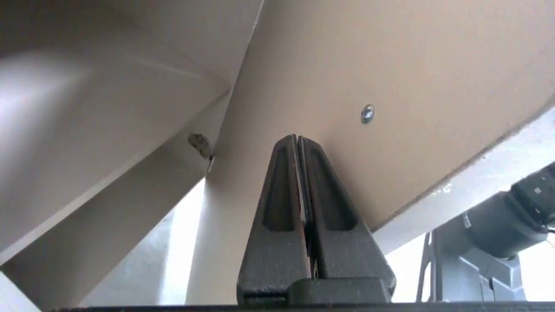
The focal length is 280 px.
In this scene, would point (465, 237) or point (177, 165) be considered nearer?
point (465, 237)

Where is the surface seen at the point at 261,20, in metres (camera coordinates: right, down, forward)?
(-0.023, -0.196, 0.398)

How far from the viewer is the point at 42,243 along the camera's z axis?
460 millimetres

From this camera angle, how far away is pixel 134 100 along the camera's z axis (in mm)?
381

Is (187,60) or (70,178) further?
(187,60)

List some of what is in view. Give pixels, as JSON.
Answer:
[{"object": "pale panel", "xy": [390, 104]}]

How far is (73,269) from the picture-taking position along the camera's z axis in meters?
0.456

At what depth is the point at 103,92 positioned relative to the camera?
14.46 inches

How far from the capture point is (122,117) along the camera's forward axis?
354 mm

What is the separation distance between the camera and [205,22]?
1.467 ft

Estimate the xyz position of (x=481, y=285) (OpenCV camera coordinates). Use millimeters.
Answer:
(269, 167, 369)

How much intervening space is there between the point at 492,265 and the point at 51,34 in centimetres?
69.5

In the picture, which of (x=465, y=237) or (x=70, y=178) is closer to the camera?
(x=70, y=178)

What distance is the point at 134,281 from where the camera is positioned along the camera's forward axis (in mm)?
607

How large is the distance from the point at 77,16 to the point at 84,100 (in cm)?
20.1

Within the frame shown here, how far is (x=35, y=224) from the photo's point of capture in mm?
238

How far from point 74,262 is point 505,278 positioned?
650 millimetres

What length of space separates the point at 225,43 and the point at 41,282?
470 mm
